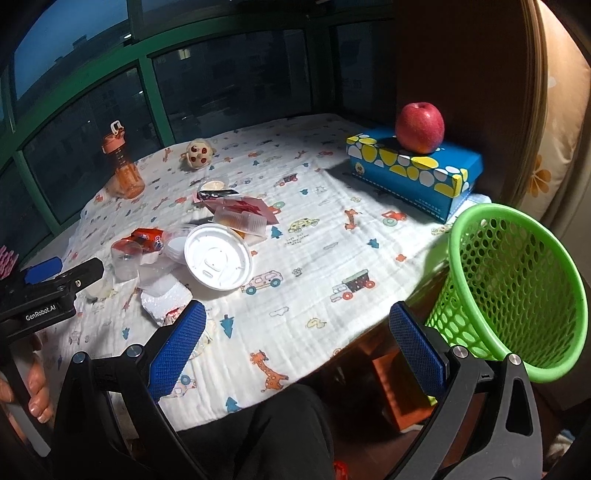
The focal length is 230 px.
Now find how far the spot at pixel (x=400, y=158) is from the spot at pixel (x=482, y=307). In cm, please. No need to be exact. 35 centimeters
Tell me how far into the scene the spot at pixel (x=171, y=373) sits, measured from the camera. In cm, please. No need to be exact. 7 centimeters
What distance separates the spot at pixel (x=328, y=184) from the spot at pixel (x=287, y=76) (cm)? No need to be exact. 59 centimeters
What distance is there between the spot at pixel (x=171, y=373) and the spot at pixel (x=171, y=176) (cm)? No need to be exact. 68 centimeters
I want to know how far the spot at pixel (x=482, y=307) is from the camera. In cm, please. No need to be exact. 34 centimeters
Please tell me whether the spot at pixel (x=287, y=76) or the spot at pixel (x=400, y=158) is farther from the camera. the spot at pixel (x=287, y=76)
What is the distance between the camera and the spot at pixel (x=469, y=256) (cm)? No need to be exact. 30 centimeters
